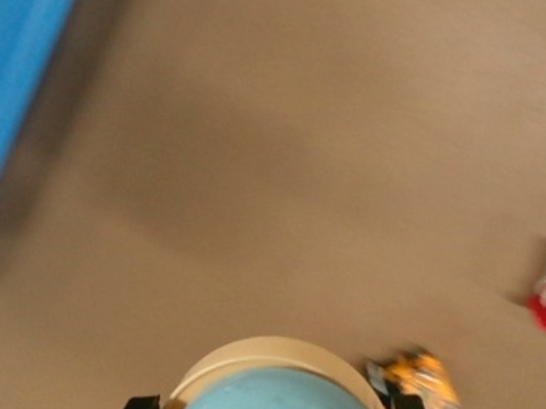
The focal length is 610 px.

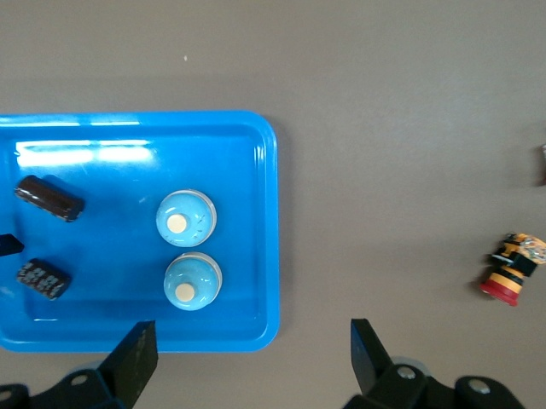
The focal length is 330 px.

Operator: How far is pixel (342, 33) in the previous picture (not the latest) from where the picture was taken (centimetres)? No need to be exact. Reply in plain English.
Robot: Estimated at 32 centimeters.
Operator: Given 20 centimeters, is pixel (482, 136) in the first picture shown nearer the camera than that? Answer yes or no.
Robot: No.
